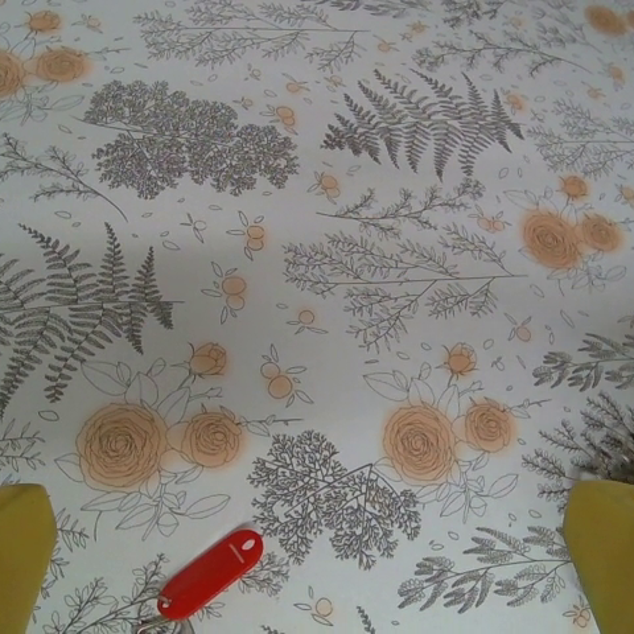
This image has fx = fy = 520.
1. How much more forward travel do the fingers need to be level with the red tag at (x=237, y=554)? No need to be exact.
9 centimetres
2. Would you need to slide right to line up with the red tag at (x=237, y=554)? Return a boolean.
false
